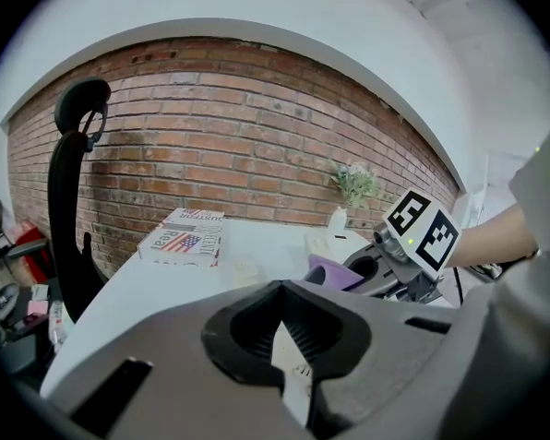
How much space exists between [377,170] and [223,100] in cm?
76.9

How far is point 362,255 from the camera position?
0.645 ft

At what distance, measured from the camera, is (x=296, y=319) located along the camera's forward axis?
81 mm

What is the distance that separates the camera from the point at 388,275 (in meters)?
0.135

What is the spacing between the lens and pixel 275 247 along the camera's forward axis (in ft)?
1.334

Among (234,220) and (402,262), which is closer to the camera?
(402,262)

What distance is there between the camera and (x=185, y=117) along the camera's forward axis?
36.9 centimetres

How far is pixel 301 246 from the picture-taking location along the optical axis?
1.430ft

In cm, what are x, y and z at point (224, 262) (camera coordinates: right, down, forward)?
(-11.4, 9.7, 30.1)

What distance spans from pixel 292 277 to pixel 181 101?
25.96 inches

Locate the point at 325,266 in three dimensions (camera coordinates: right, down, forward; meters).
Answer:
(0.065, 0.061, 0.172)

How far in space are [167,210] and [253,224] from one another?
0.349 metres

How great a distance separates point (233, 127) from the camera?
0.420 m

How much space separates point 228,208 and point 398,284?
52.7 centimetres

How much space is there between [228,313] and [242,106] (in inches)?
22.22

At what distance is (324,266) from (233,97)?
57.0 centimetres

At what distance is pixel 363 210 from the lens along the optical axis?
0.668 m

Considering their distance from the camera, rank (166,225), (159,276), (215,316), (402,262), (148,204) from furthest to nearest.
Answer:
(148,204) > (166,225) > (159,276) > (402,262) > (215,316)

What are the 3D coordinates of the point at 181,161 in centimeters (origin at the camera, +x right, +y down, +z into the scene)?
(-33.8, -20.6, 42.4)

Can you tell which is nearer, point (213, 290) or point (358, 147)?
point (213, 290)

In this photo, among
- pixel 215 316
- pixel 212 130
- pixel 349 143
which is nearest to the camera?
pixel 215 316

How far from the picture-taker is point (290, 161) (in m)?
0.505
